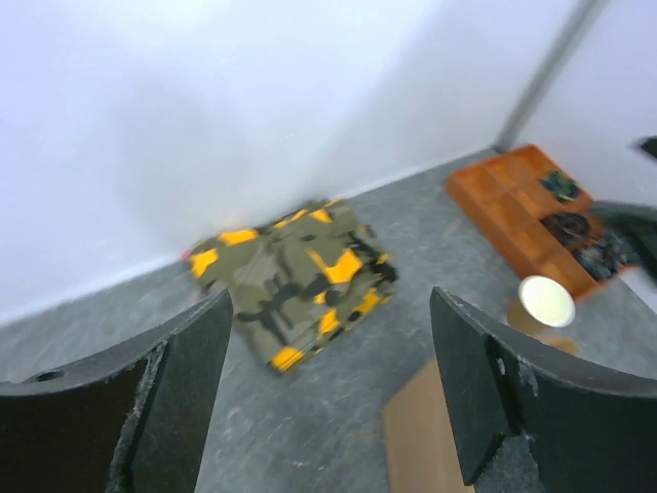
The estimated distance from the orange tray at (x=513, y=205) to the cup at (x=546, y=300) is 10.1 inches.
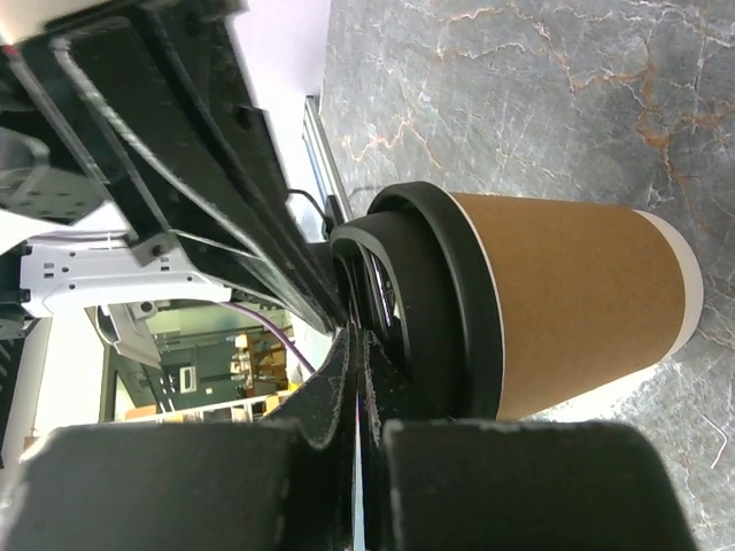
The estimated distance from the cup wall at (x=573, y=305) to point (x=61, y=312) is 19.3 inches.
